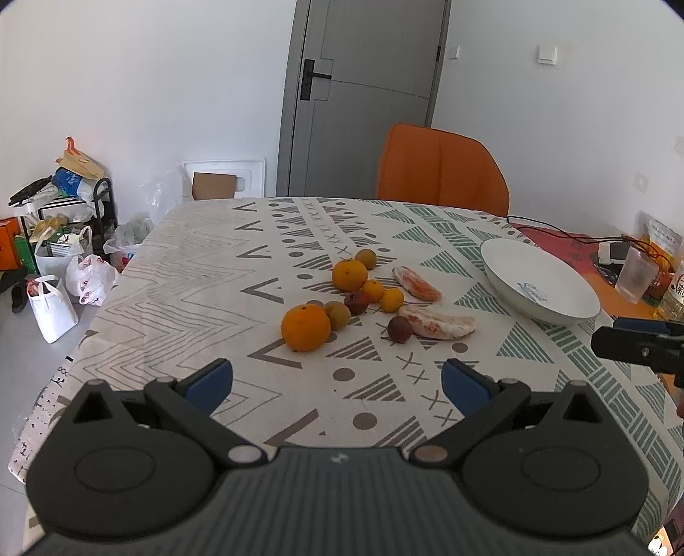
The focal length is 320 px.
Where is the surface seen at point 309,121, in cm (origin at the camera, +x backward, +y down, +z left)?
(-156.2, -89.4, 16.4)

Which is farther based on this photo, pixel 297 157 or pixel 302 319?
pixel 297 157

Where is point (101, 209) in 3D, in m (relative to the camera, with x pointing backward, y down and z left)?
(-1.324, -0.410, 1.285)

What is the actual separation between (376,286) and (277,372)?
0.143m

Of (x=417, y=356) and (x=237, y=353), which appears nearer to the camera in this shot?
(x=237, y=353)

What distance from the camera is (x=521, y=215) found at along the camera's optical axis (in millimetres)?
1145

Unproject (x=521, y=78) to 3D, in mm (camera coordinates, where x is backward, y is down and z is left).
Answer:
(-978, -888, -782)

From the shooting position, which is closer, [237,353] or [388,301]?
[237,353]

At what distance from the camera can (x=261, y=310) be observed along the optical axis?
1.005 feet

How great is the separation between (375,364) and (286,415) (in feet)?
0.306

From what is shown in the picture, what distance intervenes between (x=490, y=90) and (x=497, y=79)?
70 mm

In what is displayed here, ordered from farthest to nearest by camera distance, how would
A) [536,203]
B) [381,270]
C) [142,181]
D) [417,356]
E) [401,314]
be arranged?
1. [142,181]
2. [536,203]
3. [381,270]
4. [401,314]
5. [417,356]

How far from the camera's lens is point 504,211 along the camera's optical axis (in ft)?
2.978

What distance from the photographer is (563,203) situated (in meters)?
0.924

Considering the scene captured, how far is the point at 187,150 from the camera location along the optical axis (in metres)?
1.475

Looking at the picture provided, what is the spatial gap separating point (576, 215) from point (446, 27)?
54.57 inches

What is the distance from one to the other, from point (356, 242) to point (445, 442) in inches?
15.55

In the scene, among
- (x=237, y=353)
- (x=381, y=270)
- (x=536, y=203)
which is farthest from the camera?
(x=536, y=203)

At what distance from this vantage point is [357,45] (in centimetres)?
136.2

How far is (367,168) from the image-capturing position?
5.870 feet

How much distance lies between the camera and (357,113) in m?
1.596

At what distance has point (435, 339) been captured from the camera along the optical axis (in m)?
0.306

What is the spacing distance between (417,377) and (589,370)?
0.768 ft
